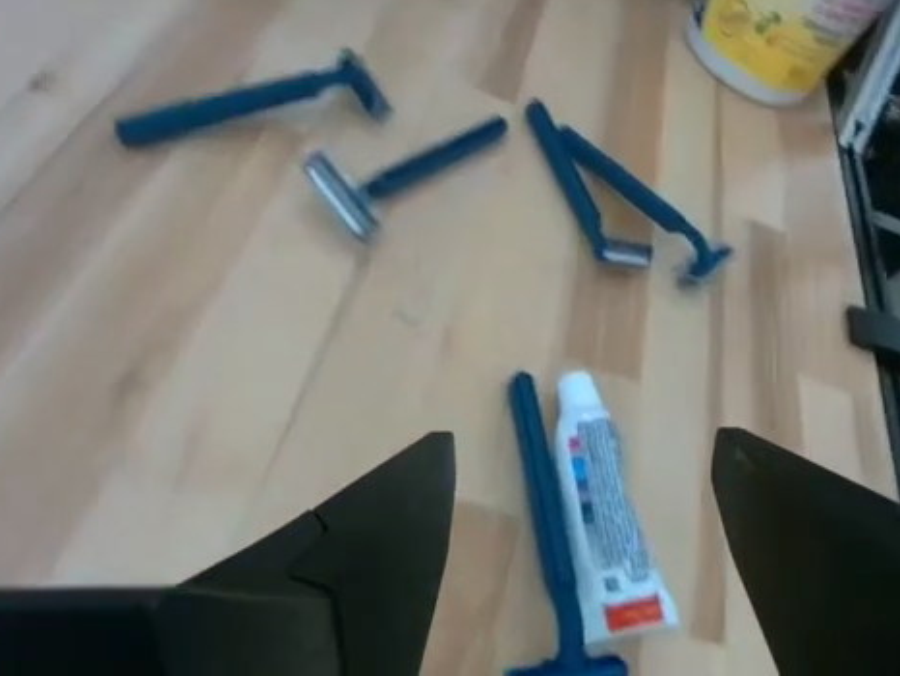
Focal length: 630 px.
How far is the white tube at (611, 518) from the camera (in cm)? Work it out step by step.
Real span ≈ 10.1 cm
Opposite edges: (585, 374), (632, 634)
Apparent span = sqrt((632 - 585)^2 + (634 - 374)^2) = 264 px
Distance from the camera = focal length * real span / apparent span = 630 * 10.1 / 264 = 24.1 cm
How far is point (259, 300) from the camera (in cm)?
24.9
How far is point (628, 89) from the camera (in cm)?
42.2
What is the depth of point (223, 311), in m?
0.241
